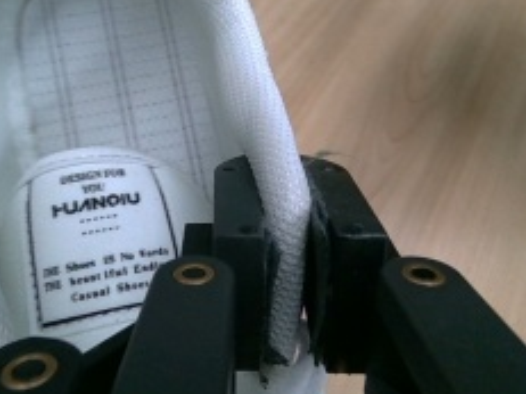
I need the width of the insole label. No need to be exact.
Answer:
About 3 centimetres, judging by the image.
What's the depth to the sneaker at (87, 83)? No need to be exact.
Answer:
Approximately 16 centimetres.
